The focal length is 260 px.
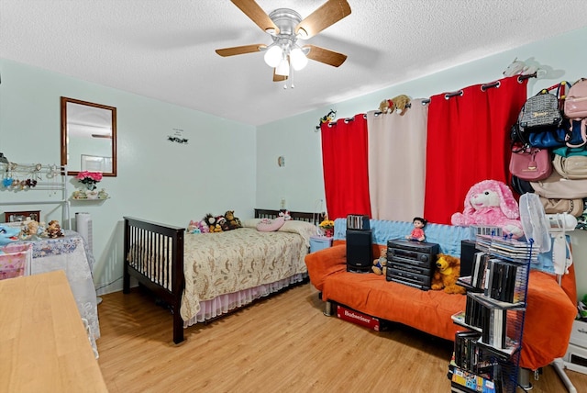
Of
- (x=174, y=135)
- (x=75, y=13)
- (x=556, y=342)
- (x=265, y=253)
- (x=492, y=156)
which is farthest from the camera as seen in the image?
(x=174, y=135)

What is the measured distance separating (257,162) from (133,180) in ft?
6.40

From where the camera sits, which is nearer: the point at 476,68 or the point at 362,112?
the point at 476,68

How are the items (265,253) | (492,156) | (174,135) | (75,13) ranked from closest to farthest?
(75,13)
(492,156)
(265,253)
(174,135)

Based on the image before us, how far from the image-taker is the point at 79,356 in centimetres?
56

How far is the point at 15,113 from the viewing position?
2.41 m

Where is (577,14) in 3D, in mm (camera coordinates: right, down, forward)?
(1905, -1222, 1744)

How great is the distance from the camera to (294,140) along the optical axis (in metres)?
3.92

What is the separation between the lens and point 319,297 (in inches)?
112

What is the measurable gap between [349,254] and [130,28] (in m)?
2.59

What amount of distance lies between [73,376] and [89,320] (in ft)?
6.48

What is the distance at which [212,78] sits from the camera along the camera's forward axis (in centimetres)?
270

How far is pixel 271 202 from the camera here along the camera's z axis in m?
4.27

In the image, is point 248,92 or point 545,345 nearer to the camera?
point 545,345

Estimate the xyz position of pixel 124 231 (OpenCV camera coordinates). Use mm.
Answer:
(-1978, 413, 3037)

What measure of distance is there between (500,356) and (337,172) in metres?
2.28

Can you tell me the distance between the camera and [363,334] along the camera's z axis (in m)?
2.15

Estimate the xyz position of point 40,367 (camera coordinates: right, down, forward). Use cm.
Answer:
(-51, 35, 53)

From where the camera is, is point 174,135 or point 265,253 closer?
point 265,253

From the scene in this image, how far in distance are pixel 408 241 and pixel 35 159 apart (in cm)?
364

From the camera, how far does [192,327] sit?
90.0 inches

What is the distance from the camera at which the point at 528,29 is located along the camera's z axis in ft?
6.27

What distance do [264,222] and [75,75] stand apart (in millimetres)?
2610
